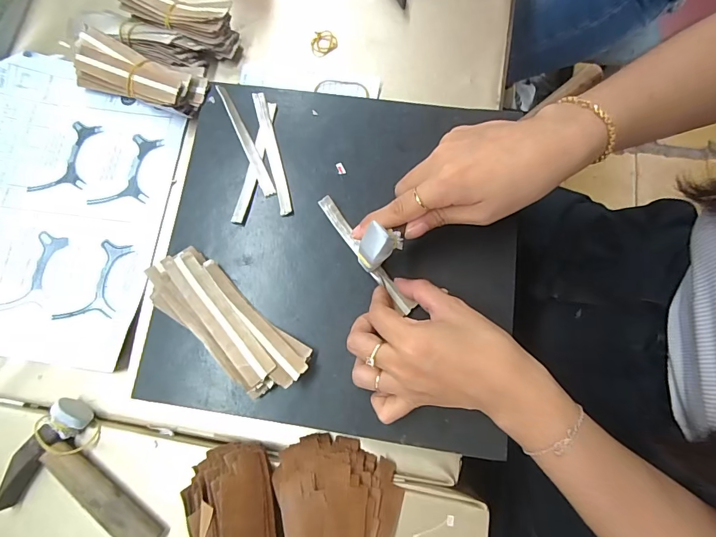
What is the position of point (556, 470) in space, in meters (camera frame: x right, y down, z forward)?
(0.132, 0.134, 0.260)

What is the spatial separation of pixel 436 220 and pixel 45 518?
1.288 ft

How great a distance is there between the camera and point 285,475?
0.293m

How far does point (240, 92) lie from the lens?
37.7 centimetres

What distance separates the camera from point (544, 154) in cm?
25.9

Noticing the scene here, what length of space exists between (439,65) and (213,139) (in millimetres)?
240

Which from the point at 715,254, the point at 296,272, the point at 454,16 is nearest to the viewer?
the point at 715,254

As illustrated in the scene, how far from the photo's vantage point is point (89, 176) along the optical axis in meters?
0.387

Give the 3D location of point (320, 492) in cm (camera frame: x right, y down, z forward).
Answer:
(-2.8, 16.4, 28.7)

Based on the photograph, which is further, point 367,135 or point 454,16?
point 454,16

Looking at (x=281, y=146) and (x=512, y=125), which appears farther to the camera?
(x=281, y=146)

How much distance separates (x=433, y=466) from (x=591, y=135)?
27.6 cm

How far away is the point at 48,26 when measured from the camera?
430 mm

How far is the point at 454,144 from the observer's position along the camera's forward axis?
0.275 metres

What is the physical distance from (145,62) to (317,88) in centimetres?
16.9

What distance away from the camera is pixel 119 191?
38.4 centimetres

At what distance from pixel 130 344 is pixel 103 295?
0.178 ft

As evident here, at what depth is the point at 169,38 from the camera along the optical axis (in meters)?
0.385

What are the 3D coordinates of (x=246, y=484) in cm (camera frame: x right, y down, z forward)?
(-8.2, 15.9, 29.0)

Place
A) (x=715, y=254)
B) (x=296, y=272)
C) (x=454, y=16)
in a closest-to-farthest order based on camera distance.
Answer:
1. (x=715, y=254)
2. (x=296, y=272)
3. (x=454, y=16)

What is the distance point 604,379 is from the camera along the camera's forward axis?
34.6 centimetres

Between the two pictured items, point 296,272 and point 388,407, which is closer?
point 388,407

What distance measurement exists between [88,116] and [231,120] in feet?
0.518
